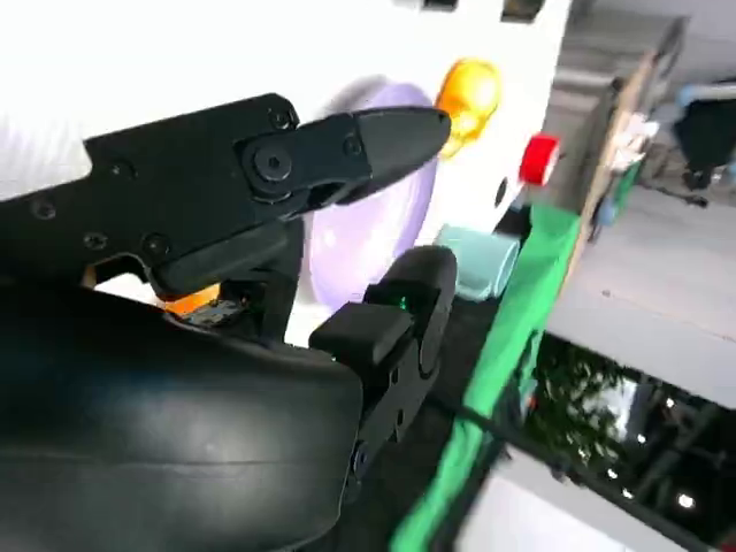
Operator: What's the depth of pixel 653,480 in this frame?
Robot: 162.4 in
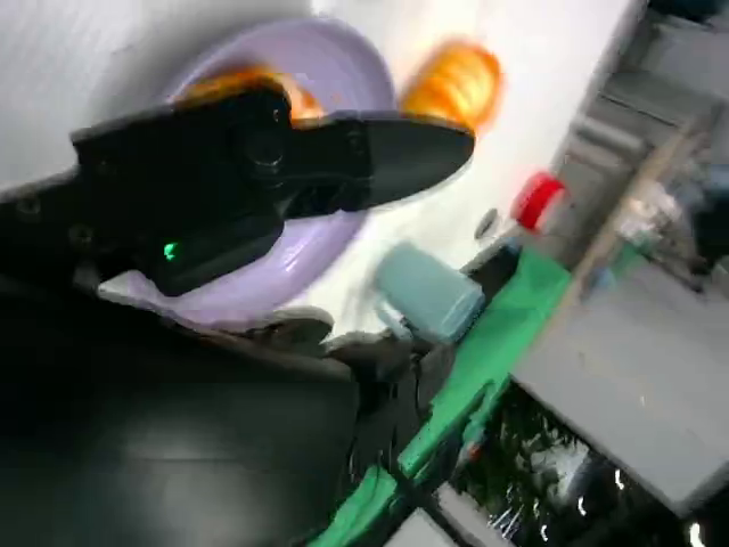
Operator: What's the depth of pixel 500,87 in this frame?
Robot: 13.8 in
